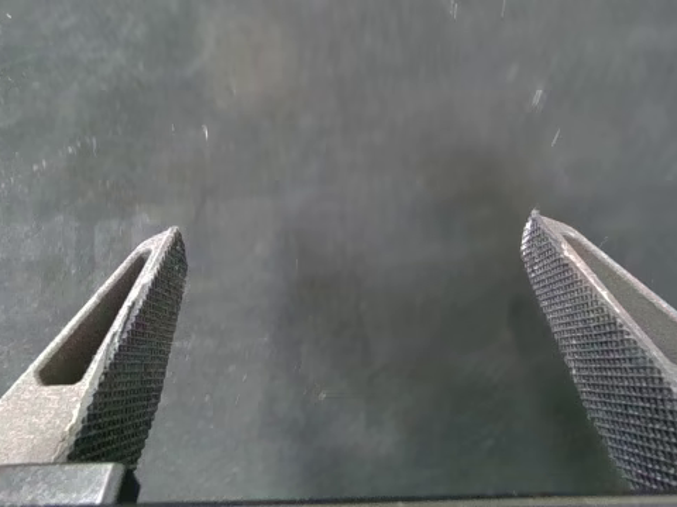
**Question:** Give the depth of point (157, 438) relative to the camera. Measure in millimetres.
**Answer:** 182 mm

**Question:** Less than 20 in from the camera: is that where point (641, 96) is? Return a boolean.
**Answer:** true

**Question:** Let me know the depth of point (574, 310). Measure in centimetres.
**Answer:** 10.2 cm

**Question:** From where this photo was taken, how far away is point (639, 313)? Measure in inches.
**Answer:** 3.5 in

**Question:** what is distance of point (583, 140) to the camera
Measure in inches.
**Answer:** 8.6 in

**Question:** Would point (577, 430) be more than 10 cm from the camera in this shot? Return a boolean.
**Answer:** true

